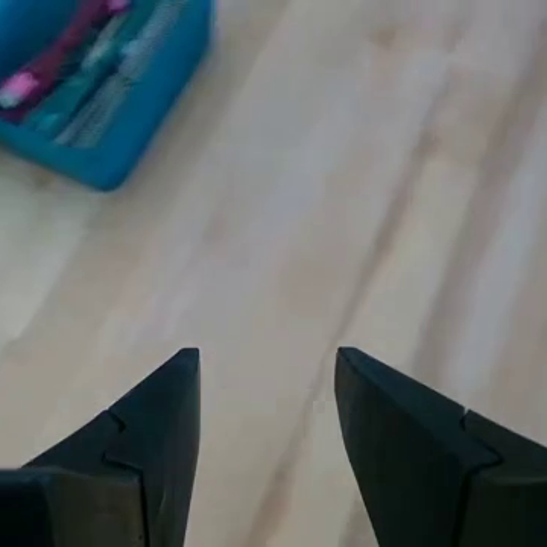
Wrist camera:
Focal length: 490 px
Prompt: tcp to the blue bin at pixel (25, 25) along the approach axis, how far
Give it in inches.
Response: Approximately 12.1 in.

Prompt: For alignment with the blue bin at pixel (25, 25), would you move the gripper left or right?
Response: Left.

